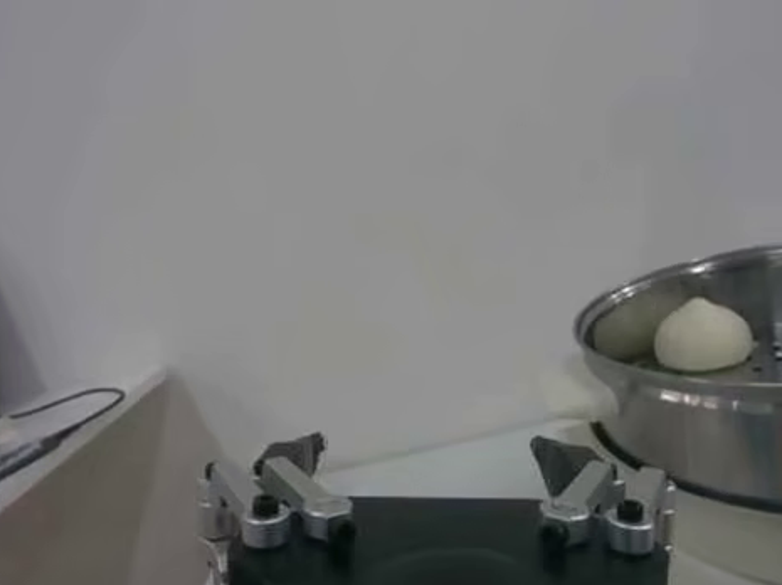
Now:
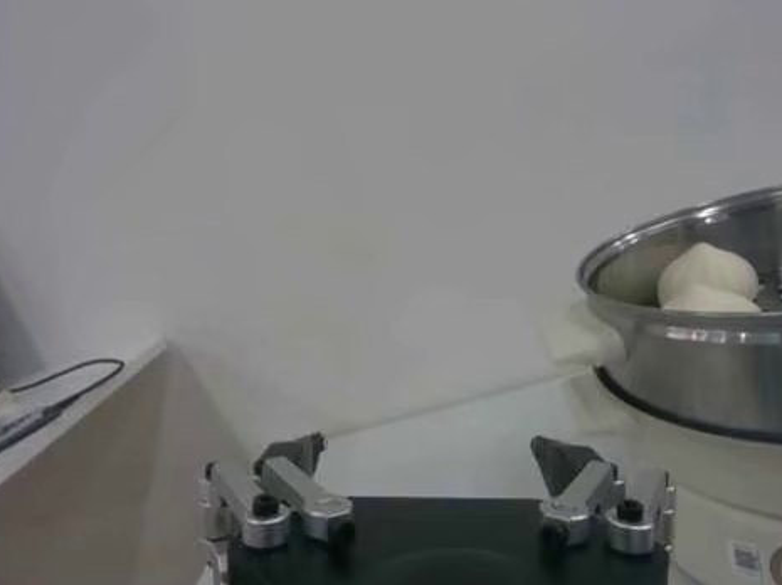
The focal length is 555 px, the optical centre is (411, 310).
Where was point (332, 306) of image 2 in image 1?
[333, 342]
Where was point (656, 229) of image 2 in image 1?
[652, 283]
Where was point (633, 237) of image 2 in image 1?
[629, 290]
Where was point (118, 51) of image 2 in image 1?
[136, 88]
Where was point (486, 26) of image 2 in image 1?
[493, 76]
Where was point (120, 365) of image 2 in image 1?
[121, 395]
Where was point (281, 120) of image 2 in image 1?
[291, 159]
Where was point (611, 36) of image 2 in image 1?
[614, 89]
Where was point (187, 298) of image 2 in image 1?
[190, 328]
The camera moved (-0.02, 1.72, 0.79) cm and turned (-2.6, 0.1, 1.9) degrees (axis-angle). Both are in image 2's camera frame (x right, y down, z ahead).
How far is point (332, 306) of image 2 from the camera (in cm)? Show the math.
In image 1: (333, 342)
Lens distortion: small
Corrected for the turn = (333, 342) rotated by (2.6, -0.1, -1.9) degrees = (333, 319)
Disparity in y = 319 - 306 = 13 px
Pixels from centre = 319 - 310 = 9 px
Depth = (focal length × move down - pixels from centre × move ahead) / disparity = (555 × 1.72 - 9 × 0.79) / 13 = (954.6 - 7.11) / 13 = 947.49 / 13 = 72.9 cm
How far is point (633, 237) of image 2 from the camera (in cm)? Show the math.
In image 1: (629, 290)
Lens distortion: small
Corrected for the turn = (629, 290) rotated by (2.6, -0.1, -1.9) degrees = (627, 258)
Disparity in y = 258 - 237 = 21 px
Pixels from centre = 258 - 310 = -52 px
Depth = (focal length × move down - pixels from centre × move ahead) / disparity = (555 × 1.72 - (-52) × 0.79) / 21 = (954.6 - (-41.08)) / 21 = 995.68 / 21 = 47.4 cm
